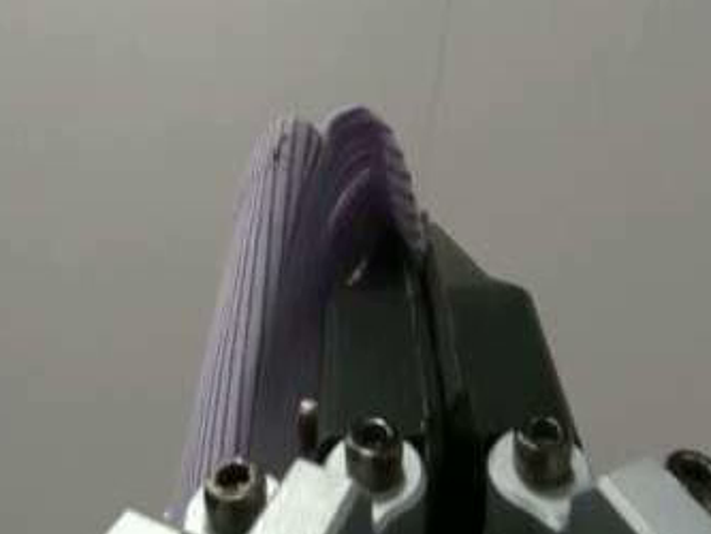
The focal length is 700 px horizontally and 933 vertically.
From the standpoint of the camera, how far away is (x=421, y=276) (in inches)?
5.30

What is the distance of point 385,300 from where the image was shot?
124 mm

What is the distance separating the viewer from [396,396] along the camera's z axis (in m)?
0.104

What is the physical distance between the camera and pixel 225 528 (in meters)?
0.087

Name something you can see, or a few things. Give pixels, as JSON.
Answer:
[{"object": "striped cloth", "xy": [310, 263]}]

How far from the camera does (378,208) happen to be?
0.139 m
